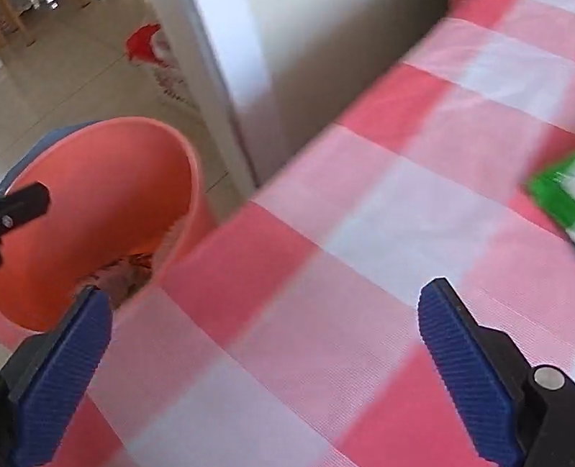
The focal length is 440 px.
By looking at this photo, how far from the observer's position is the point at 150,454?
14.7 cm

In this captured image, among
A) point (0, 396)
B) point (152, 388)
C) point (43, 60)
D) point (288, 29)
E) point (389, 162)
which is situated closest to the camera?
point (0, 396)

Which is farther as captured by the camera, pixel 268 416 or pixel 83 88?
pixel 83 88

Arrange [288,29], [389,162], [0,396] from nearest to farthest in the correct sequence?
[0,396], [389,162], [288,29]

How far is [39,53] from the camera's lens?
1.691 m

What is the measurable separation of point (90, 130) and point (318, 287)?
0.989 ft

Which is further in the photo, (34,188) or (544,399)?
(34,188)

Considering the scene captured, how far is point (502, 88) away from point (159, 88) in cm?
111.2

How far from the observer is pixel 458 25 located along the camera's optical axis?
0.229m

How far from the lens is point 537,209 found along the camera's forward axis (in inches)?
6.31

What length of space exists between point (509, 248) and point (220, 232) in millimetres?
122

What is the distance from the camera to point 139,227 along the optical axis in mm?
482

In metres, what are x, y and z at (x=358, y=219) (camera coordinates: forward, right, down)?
(0.180, 0.029, -0.005)

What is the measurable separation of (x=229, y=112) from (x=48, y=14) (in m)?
2.249

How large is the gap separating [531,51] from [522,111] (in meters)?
0.052

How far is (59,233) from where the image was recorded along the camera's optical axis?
1.332 ft

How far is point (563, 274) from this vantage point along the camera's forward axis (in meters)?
0.144

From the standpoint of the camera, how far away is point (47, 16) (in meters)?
1.952

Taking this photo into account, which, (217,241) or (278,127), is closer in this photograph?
(217,241)

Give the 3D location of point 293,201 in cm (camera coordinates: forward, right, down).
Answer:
(19.3, 0.3, -1.4)

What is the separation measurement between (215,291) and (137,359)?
0.044m

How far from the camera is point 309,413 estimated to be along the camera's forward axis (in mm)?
144

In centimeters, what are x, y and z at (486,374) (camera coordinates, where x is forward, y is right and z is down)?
(8.0, 4.0, 3.0)
